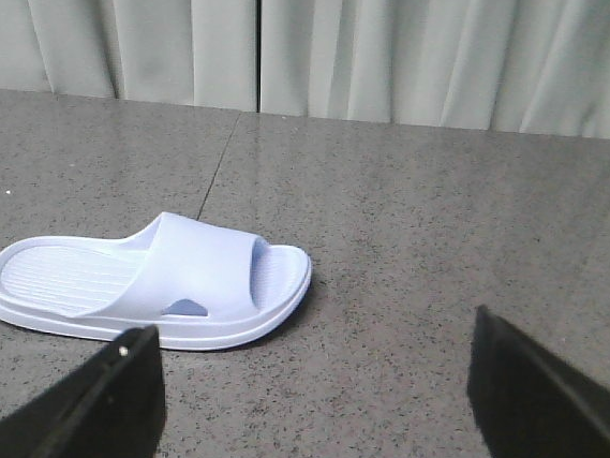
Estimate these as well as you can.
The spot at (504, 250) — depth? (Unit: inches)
It's roughly 19.8 in from the lens.
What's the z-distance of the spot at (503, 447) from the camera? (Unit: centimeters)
Depth: 10.1 cm.
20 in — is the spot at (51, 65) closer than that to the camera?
no
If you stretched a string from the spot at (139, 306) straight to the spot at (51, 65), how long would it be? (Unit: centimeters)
Around 50.6 cm.
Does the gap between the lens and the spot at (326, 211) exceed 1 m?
no
